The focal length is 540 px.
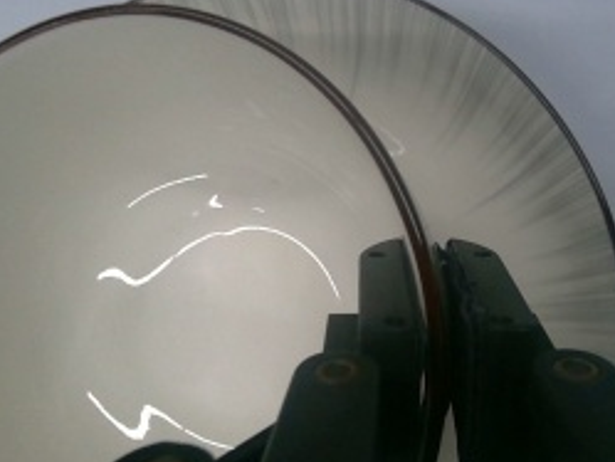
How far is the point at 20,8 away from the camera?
19.9cm

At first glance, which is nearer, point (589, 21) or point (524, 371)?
point (524, 371)

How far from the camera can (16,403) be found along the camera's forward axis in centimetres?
17.2

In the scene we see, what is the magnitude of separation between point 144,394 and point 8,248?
5.8cm

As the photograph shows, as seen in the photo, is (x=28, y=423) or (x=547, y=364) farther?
(x=28, y=423)

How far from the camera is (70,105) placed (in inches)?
5.39

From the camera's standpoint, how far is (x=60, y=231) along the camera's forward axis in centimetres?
16.7

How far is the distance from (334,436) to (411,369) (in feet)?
0.069

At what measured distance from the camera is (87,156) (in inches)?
5.99

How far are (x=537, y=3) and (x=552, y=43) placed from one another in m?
0.012

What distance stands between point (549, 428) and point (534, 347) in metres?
0.014

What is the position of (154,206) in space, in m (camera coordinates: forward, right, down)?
(0.167, -0.045, -0.007)

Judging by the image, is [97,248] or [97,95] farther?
[97,248]

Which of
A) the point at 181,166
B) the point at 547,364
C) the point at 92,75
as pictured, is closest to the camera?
the point at 547,364

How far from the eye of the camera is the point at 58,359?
0.175 m

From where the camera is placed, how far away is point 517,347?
0.235 ft

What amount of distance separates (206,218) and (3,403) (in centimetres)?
8.2

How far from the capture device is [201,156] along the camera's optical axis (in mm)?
150

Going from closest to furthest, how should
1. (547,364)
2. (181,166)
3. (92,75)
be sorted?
(547,364) → (92,75) → (181,166)

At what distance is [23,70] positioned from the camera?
5.00 inches

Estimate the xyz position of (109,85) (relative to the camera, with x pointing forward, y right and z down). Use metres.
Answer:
(0.131, -0.044, -0.033)

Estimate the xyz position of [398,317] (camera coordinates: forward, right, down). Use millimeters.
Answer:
(77, 13, 13)
